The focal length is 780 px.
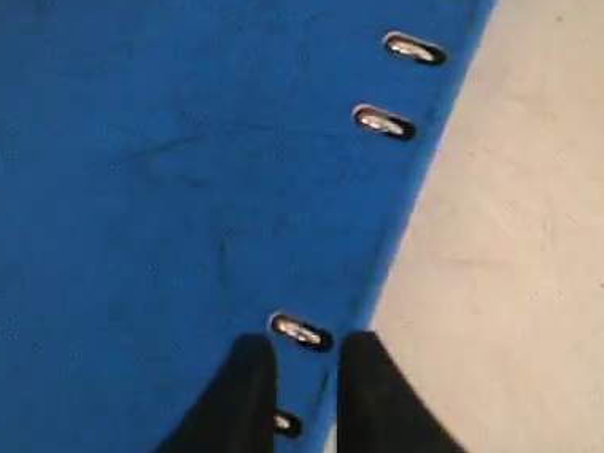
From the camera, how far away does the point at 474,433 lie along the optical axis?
0.189 meters

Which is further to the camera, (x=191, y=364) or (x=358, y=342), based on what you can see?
(x=191, y=364)

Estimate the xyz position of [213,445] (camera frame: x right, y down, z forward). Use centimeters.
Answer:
(-0.9, 2.4, 8.6)

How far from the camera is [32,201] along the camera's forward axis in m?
0.190

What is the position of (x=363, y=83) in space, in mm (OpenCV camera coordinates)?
(14, -34, 183)

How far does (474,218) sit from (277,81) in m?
0.060

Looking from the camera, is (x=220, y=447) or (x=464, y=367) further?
(x=464, y=367)

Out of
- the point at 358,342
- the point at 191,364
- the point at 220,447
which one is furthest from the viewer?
the point at 191,364

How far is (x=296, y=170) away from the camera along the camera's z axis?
0.183 meters

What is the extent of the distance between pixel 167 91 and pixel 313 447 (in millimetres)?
90

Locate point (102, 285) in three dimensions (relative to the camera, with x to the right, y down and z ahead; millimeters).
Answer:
(-47, 14, 185)

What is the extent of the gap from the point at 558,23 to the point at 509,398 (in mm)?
96

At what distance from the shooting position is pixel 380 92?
18.2cm

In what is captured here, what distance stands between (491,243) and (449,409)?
1.63 inches

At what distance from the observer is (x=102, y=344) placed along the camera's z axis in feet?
0.600

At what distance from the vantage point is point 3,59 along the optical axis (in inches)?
7.74

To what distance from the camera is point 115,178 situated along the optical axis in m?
0.189

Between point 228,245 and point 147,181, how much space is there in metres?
0.025

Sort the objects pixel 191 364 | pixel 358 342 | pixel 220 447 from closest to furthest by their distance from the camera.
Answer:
pixel 220 447 → pixel 358 342 → pixel 191 364

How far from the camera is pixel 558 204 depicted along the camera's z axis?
0.195 m

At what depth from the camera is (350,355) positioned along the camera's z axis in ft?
0.353

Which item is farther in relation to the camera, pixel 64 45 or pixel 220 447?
pixel 64 45
